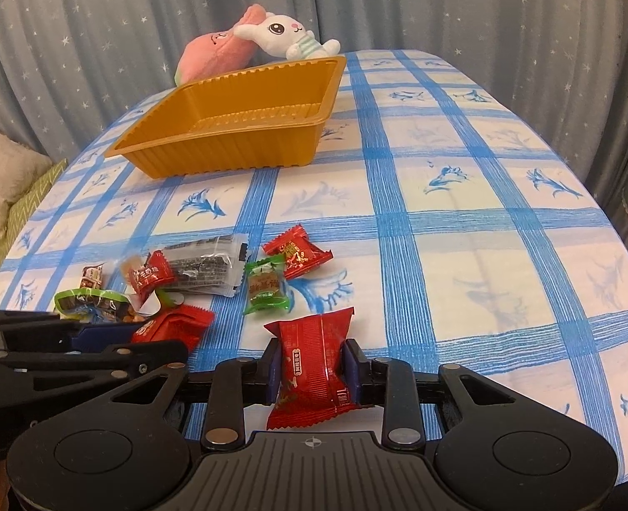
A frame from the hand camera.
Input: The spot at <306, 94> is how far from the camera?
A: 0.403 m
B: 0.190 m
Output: A: 0.403 m
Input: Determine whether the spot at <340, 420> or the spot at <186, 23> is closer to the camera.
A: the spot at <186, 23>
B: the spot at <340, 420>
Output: B: the spot at <340, 420>
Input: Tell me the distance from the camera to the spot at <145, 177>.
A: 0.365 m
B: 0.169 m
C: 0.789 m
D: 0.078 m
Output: A: 0.365 m
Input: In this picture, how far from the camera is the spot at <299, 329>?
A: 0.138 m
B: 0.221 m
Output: A: 0.138 m
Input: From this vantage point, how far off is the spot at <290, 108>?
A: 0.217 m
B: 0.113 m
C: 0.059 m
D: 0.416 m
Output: D: 0.416 m
